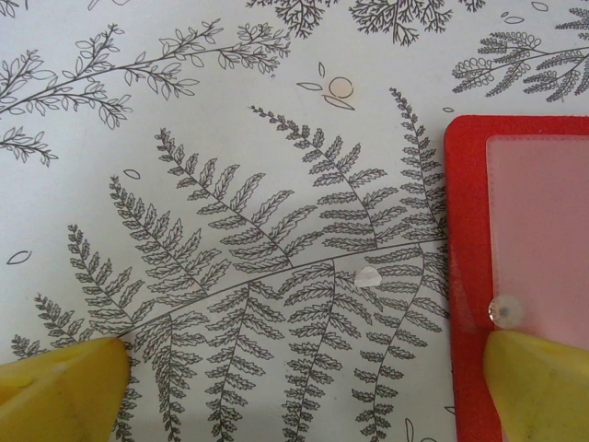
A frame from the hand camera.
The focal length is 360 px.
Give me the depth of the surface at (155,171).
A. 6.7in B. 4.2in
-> B
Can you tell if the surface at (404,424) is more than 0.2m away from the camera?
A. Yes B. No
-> B
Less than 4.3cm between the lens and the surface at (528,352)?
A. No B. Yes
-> A
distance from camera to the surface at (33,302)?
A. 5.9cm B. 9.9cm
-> B
